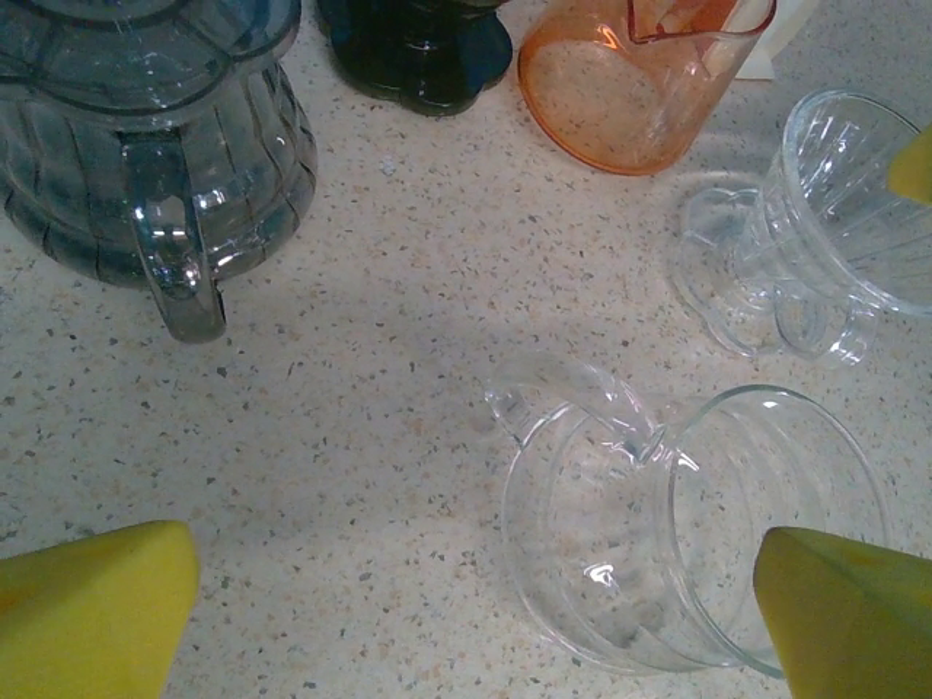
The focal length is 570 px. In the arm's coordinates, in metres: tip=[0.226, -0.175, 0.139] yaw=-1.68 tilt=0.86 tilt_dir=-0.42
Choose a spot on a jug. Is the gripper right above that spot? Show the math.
Jug: at (160, 156)
Where the gripper would land: (359, 548)
Offset right in the picture: about -0.070 m
Offset up in the picture: about 0.093 m
Picture right, in the arm's axes = (cos(yaw), sin(yaw)) = (cos(-1.68), sin(-1.68)) = (-0.109, -0.994)
Picture up, in the arm's axes = (-sin(yaw), cos(yaw)) = (0.994, -0.109)
Move = offset right * picture right + offset up * picture up = -0.070 * (-0.109, -0.994) + 0.093 * (0.994, -0.109) = (0.100, 0.059) m
New position = tip + move = (0.226, -0.175) + (0.100, 0.059) = (0.326, -0.116) m
Distance to move = sqrt(0.100^2 + 0.059^2) = 0.116 m
Lined up (within 0.02 m)? 0.116 >= 0.02, so no
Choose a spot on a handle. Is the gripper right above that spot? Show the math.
Handle: at (169, 241)
Where the gripper would land: (359, 548)
Offset right in the picture: about -0.065 m
Offset up in the picture: about 0.073 m
Picture right, in the arm's axes = (cos(yaw), sin(yaw)) = (cos(-1.68), sin(-1.68)) = (-0.109, -0.994)
Picture up, in the arm's axes = (-sin(yaw), cos(yaw)) = (0.994, -0.109)
Move = offset right * picture right + offset up * picture up = -0.065 * (-0.109, -0.994) + 0.073 * (0.994, -0.109) = (0.080, 0.057) m
New position = tip + move = (0.226, -0.175) + (0.080, 0.057) = (0.306, -0.118) m
Distance to move = sqrt(0.080^2 + 0.057^2) = 0.098 m
Lined up (within 0.02 m)? 0.098 >= 0.02, so no
